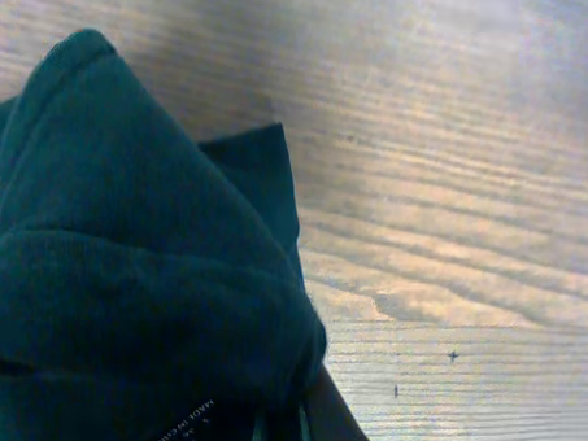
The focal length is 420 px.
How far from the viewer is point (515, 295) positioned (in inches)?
9.70

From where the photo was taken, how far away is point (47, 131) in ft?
0.497

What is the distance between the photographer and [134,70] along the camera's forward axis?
0.632ft

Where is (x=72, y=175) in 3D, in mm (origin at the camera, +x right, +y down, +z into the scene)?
(-79, -16, 145)

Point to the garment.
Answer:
(114,289)

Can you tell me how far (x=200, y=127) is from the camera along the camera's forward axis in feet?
0.655

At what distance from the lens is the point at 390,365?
0.722ft

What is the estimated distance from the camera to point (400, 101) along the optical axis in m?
0.233

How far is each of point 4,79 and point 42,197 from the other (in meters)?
0.074

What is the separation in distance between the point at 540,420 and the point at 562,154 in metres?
0.158

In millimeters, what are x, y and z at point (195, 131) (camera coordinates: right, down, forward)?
(-47, -42, 199)

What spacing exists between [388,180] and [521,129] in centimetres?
9.5

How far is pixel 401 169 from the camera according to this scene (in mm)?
230

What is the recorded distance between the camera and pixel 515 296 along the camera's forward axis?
9.70 inches

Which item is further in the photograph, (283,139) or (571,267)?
(571,267)

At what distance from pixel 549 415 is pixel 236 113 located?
245mm

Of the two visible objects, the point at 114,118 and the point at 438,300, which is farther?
the point at 438,300

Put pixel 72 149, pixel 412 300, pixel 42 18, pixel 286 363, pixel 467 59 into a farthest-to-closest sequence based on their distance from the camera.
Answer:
pixel 467 59
pixel 412 300
pixel 42 18
pixel 72 149
pixel 286 363
